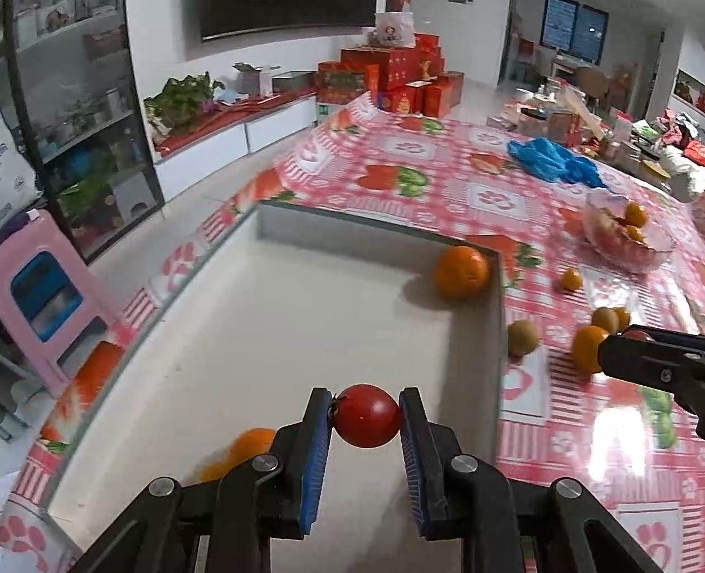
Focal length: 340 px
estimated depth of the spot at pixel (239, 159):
169.8cm
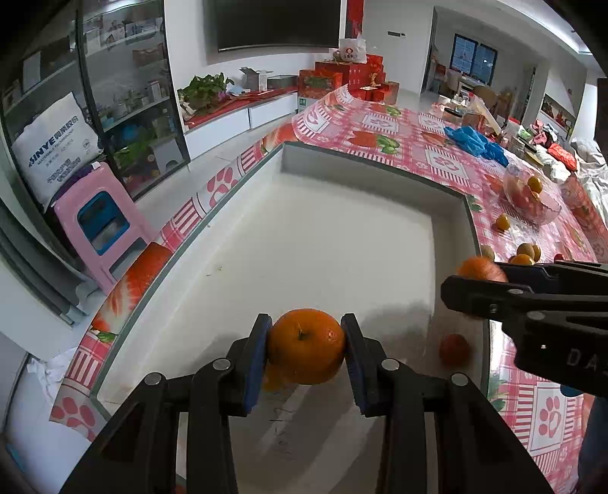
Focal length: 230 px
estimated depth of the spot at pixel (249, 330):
14.7cm
